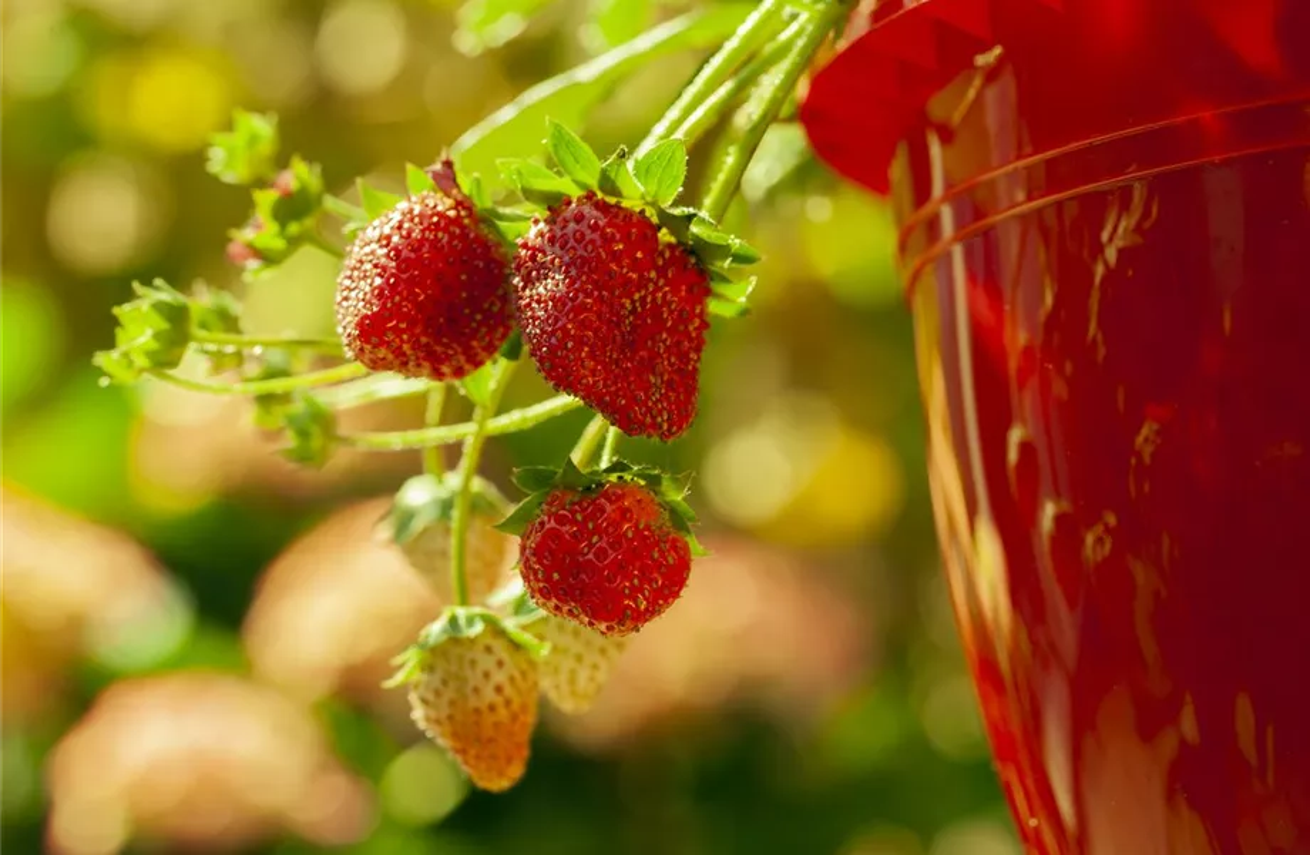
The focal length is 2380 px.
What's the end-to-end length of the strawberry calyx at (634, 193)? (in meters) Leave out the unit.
0.031
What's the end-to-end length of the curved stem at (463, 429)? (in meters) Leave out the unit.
0.031
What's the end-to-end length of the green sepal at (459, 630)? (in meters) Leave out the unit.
0.017
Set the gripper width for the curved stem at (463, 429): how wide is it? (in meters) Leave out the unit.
0.002
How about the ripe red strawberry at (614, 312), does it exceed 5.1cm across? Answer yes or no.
No
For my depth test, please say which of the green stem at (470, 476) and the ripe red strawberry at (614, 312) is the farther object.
green stem
